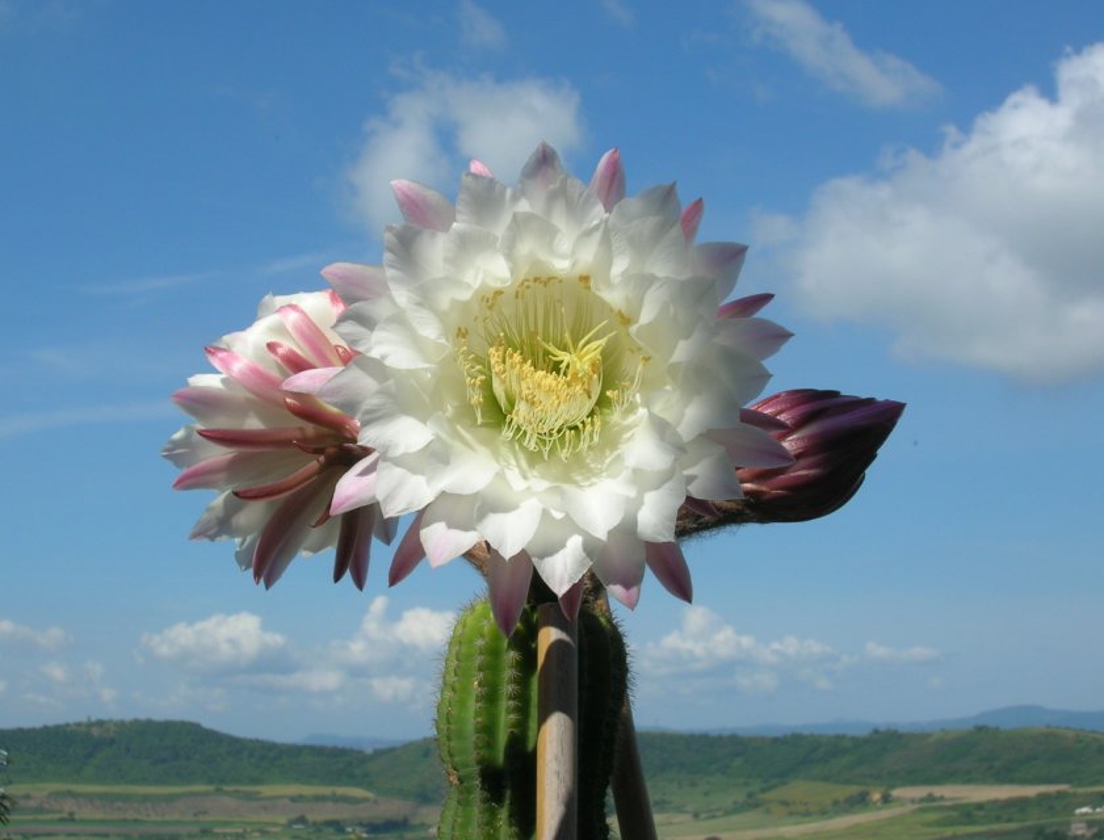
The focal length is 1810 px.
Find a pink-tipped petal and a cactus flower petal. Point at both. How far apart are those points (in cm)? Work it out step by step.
Pink-tipped petal: pixel (261, 437), depth ≈ 63.6 cm
Cactus flower petal: pixel (508, 587), depth ≈ 58.4 cm
Difference across the image ≈ 10.0 cm
Depth difference = 63.6 - 58.4 = 5.2 cm
Straight-line distance = √(difference across the image² + depth difference²) = √(10.0² + 5.2²) = 11.3 cm
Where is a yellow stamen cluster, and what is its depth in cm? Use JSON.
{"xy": [545, 364], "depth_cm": 65.4}
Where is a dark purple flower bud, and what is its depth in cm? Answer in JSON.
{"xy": [815, 452], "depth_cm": 65.3}
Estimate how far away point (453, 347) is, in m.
0.62
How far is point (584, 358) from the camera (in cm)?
63.9
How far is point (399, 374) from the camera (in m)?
0.60
